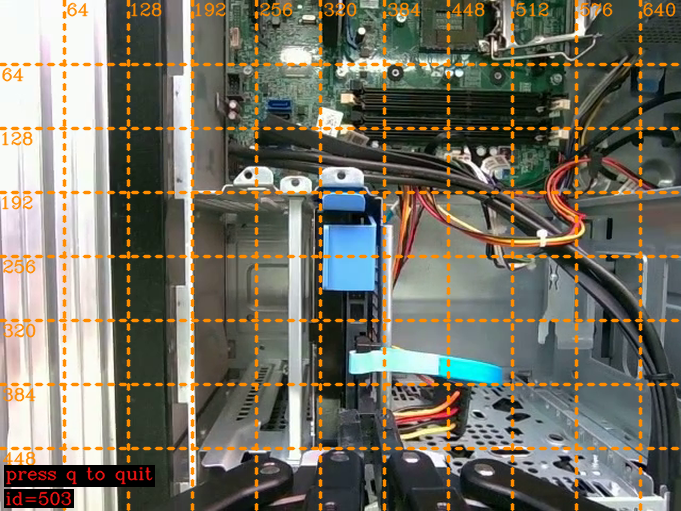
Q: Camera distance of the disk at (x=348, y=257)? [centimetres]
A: 16.8 cm
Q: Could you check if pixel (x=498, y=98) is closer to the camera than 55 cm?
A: Yep
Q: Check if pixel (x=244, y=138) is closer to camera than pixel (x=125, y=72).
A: Nope
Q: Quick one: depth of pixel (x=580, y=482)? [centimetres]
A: 19.6 cm
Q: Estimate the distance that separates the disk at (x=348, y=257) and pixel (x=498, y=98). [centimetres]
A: 20.9 cm
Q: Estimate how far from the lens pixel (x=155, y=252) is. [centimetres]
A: 14.8 cm
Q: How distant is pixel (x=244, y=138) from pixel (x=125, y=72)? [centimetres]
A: 15.7 cm
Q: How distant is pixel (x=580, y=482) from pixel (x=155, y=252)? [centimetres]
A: 21.4 cm
